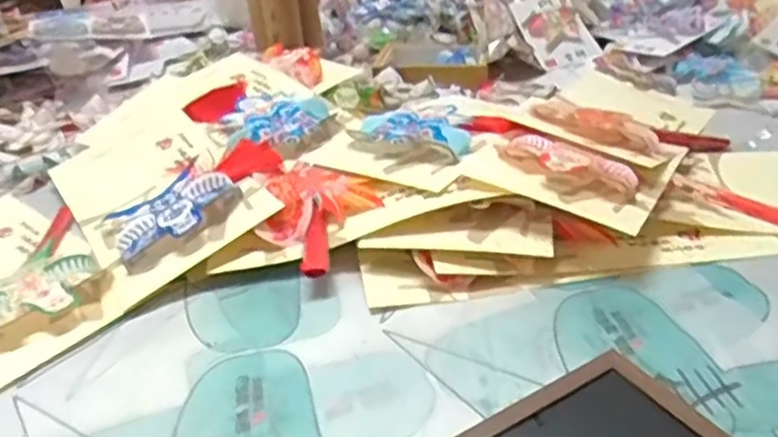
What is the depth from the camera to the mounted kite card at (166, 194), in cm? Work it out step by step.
Edge pixels: (99, 266), (273, 195)
True size parallel to the image plane: about 20.6 cm
Size in pixels = sqrt((273 - 99)^2 + (266 - 195)^2) = 188 px
Focal length: about 700 px
Depth = focal length * true size / size in pixels = 700 * 20.6 / 188 = 76.7 cm
